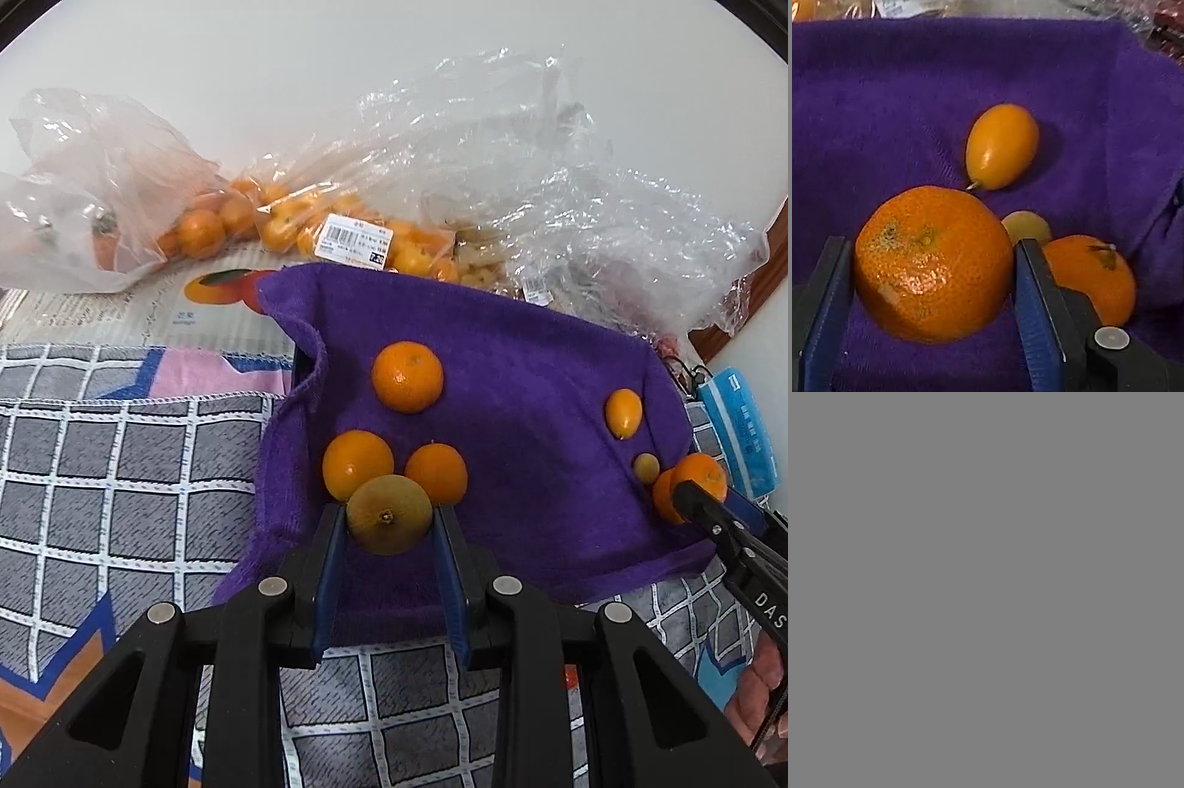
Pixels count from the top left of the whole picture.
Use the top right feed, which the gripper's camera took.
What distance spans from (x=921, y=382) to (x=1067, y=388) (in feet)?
0.353

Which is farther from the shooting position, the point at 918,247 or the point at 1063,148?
the point at 1063,148

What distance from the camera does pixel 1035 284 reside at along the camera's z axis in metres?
0.102

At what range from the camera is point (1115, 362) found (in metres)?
0.076

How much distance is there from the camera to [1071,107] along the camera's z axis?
0.247m

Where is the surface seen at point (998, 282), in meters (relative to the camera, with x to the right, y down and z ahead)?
(0.003, 0.021, 0.110)

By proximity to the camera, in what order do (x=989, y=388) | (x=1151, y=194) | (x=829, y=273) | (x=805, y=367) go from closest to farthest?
(x=805, y=367) → (x=829, y=273) → (x=989, y=388) → (x=1151, y=194)

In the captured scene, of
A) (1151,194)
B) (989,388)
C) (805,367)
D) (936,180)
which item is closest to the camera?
(805,367)

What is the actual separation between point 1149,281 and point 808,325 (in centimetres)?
13.0

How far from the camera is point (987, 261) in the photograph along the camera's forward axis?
4.28 inches

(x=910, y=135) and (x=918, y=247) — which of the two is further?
(x=910, y=135)

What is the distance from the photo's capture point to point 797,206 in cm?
21.0

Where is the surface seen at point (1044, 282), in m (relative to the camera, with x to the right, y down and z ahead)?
(0.013, 0.019, 0.100)

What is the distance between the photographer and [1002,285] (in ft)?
0.366

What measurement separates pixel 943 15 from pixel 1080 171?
0.129 m

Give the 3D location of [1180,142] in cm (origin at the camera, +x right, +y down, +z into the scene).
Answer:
(9.0, -2.2, 19.9)

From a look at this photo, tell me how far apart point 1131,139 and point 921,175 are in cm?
10.3

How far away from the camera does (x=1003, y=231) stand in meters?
0.118

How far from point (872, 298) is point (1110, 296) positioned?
8.4 cm

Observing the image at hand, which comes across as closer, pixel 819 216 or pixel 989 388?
pixel 989 388

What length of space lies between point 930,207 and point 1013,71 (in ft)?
0.524

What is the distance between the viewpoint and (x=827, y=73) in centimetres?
25.8

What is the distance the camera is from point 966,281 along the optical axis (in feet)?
0.345
